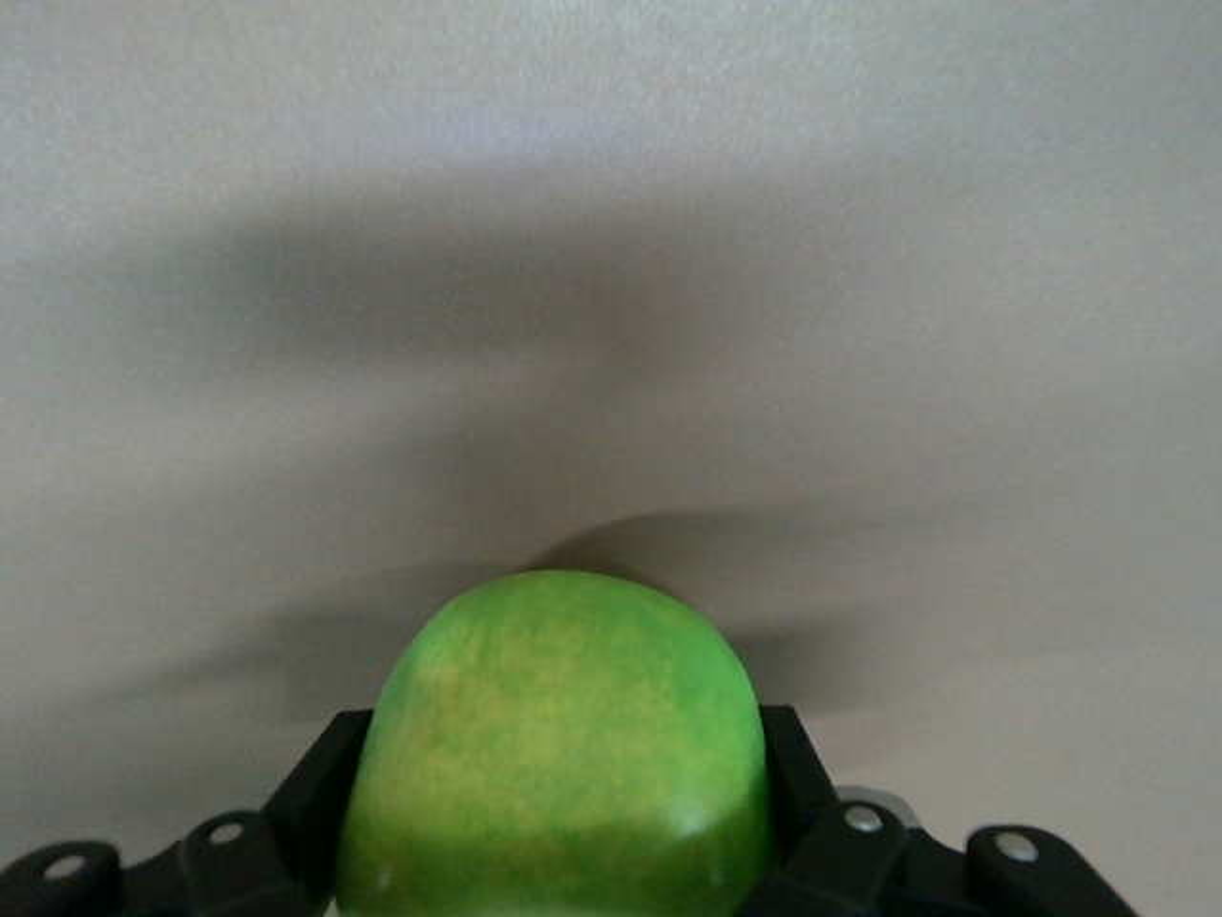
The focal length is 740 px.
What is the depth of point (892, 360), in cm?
14.2
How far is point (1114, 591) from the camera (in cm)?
16.7
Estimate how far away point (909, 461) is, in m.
0.152
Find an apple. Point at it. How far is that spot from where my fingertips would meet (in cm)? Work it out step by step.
Where the fingertips would meet: at (566, 730), depth ≈ 16.4 cm
Apple: at (562, 755), depth ≈ 11.0 cm
Forward = object depth − fingertip depth = 11.0 − 16.4 = -5.4 cm
Right of the fingertips ≈ 0.3 cm
Down from the fingertips ≈ -1.6 cm
Distance = √(forward² + right² + down²) = √((-5.4)² + 0.3² + (-1.6)²) = 5.6 cm
